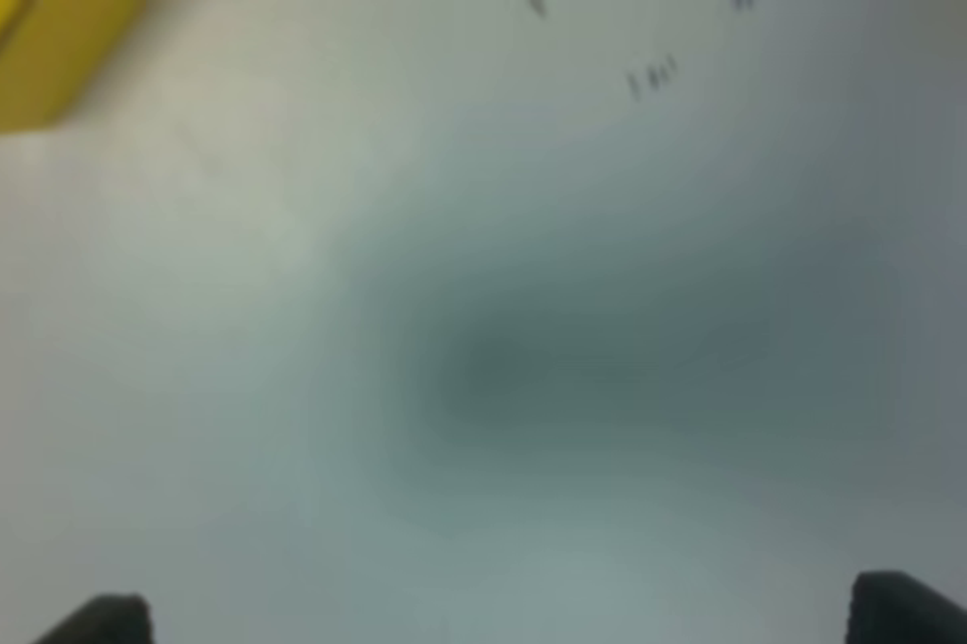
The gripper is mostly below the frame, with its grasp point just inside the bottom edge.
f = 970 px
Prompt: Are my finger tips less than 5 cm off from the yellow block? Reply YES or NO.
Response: NO

